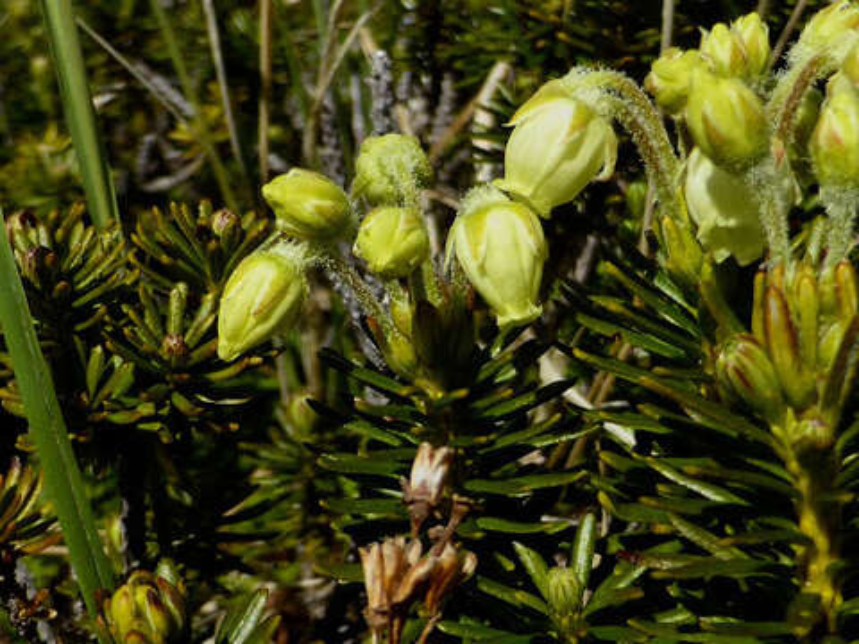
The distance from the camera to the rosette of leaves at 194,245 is 4.4 inches.
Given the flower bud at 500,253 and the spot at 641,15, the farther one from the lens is the spot at 641,15.
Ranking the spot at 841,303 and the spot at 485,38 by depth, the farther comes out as the spot at 485,38.
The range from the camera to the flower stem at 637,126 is 3.7 inches.
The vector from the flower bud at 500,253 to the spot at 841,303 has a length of 0.8 inches.
